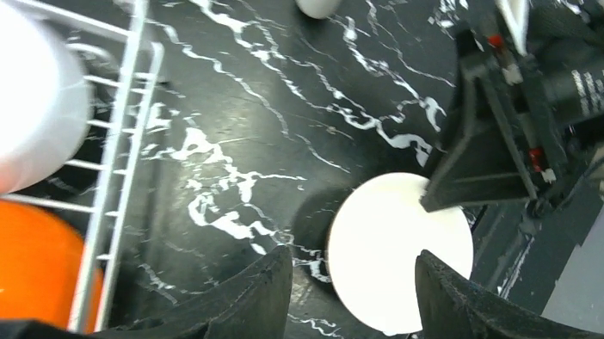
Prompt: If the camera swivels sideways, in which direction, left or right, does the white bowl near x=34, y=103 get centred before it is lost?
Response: left

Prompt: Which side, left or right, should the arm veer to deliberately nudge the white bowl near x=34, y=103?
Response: left

